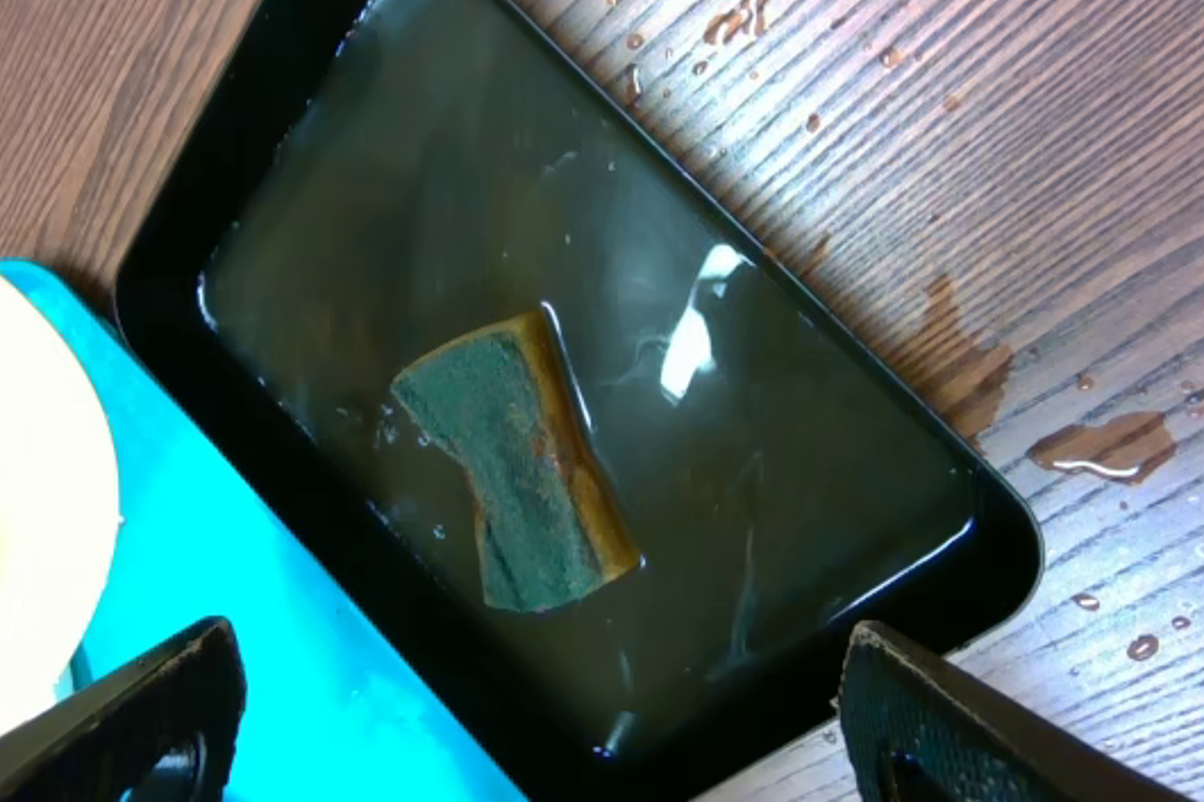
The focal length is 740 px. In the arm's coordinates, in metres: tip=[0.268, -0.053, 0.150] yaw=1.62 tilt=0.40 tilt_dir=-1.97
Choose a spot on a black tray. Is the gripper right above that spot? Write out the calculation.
Black tray: at (843, 416)
Spot straight below the gripper: (712, 383)
Offset right in the picture ≈ 0.040 m
Offset up in the picture ≈ -0.007 m
Picture right, in the arm's axes = (cos(yaw), sin(yaw)) = (cos(1.62), sin(1.62)) = (-0.049, 0.999)
Picture up, in the arm's axes = (-sin(yaw), cos(yaw)) = (-0.999, -0.049)
Move = offset right × picture right + offset up × picture up = 0.040 × (-0.049, 0.999) + (-0.007) × (-0.999, -0.049) = (0.005, 0.040) m
New position = tip + move = (0.268, -0.053) + (0.005, 0.040) = (0.273, -0.013) m
Length of the move = √(0.005² + 0.040²) = 0.040 m
Lined up (within 0.02 m)? 0.040 ≥ 0.02, so no
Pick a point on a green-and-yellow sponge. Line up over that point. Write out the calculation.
Green-and-yellow sponge: at (509, 489)
Spot straight below the gripper: (712, 383)
Offset right in the picture ≈ -0.061 m
Offset up in the picture ≈ -0.037 m
Picture right, in the arm's axes = (cos(yaw), sin(yaw)) = (cos(1.62), sin(1.62)) = (-0.049, 0.999)
Picture up, in the arm's axes = (-sin(yaw), cos(yaw)) = (-0.999, -0.049)
Move = offset right × picture right + offset up × picture up = -0.061 × (-0.049, 0.999) + (-0.037) × (-0.999, -0.049) = (0.040, -0.059) m
New position = tip + move = (0.268, -0.053) + (0.040, -0.059) = (0.308, -0.112) m
Length of the move = √(0.040² + (-0.059)²) = 0.071 m
Lined up already (within 0.02 m)? 0.071 ≥ 0.02, so no
